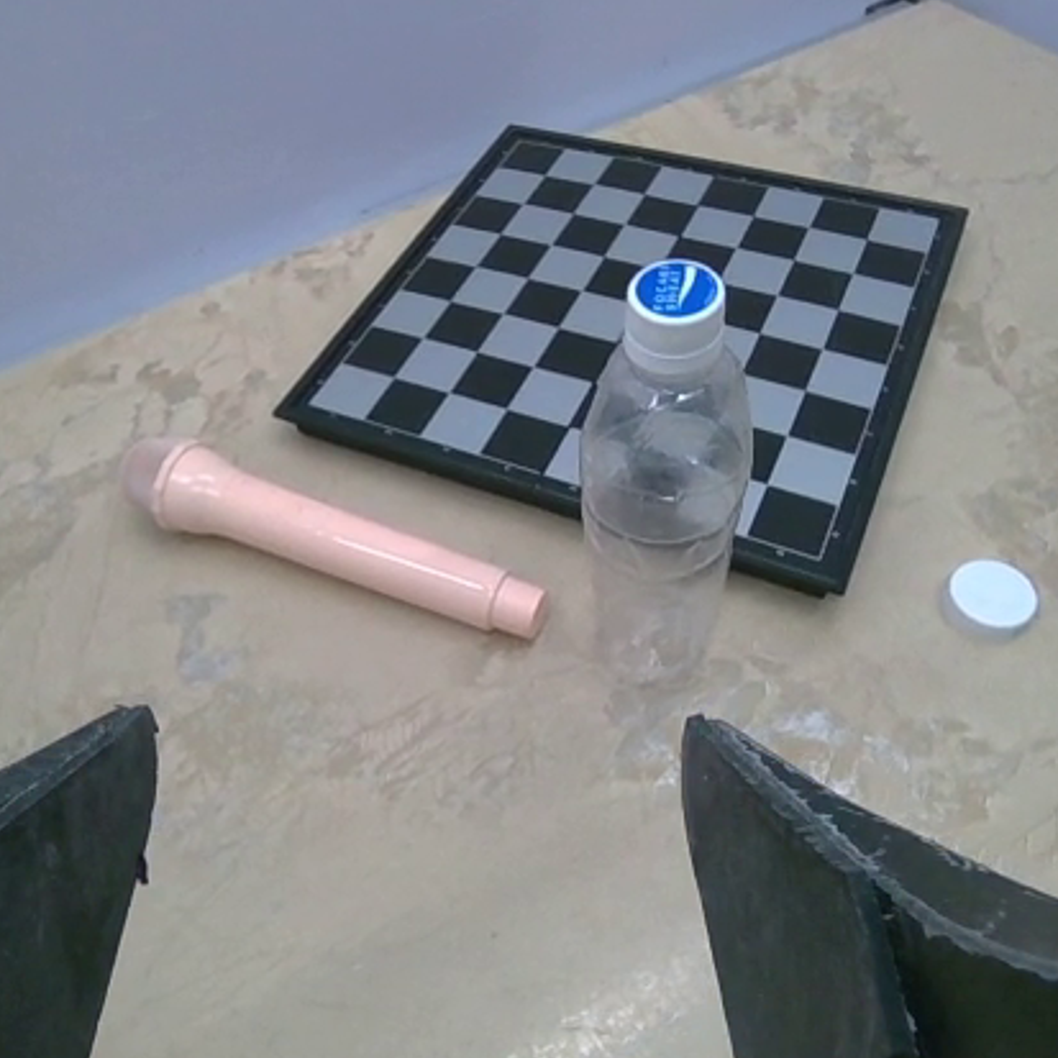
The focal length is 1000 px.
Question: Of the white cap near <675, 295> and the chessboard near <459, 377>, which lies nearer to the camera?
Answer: Pretty sure it's the white cap.

